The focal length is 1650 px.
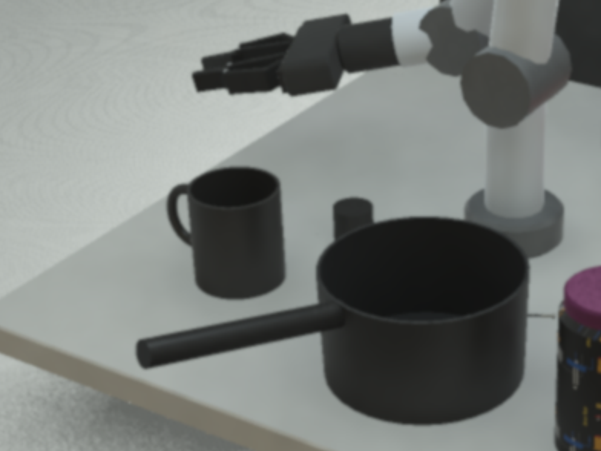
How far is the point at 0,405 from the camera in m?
2.868

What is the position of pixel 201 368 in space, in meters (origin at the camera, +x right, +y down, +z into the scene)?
(-0.081, 0.118, 1.363)

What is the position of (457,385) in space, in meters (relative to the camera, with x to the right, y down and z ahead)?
(0.120, 0.123, 1.259)

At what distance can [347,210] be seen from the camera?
5.000 ft

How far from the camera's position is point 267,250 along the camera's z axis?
4.743 ft

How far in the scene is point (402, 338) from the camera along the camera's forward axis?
4.060 ft

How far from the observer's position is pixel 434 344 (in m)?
1.237

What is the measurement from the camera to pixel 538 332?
1385 millimetres

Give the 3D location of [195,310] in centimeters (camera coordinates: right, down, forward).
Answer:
(-9.1, 7.4, 144.5)

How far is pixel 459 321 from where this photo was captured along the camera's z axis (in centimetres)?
123.0

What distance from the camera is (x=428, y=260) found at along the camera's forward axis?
1392mm

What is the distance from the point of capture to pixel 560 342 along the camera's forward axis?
118.2cm
